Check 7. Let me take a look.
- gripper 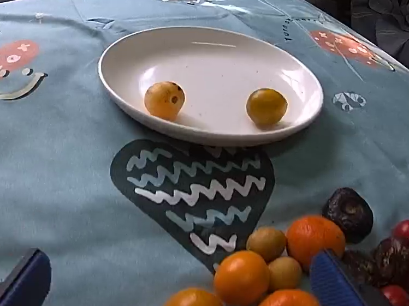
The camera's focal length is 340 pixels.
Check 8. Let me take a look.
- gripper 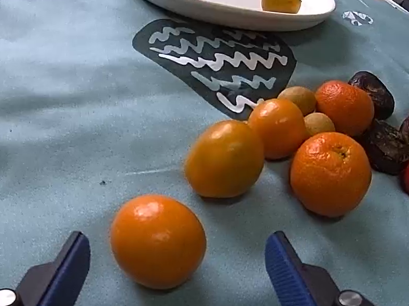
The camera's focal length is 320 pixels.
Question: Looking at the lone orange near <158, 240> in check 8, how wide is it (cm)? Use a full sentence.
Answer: Edge to edge, the lone orange near <158, 240> in check 8 spans 3.9 centimetres.

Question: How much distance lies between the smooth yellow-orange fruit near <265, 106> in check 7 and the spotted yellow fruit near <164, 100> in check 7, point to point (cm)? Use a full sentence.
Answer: The real-world distance between the smooth yellow-orange fruit near <265, 106> in check 7 and the spotted yellow fruit near <164, 100> in check 7 is approximately 9.7 centimetres.

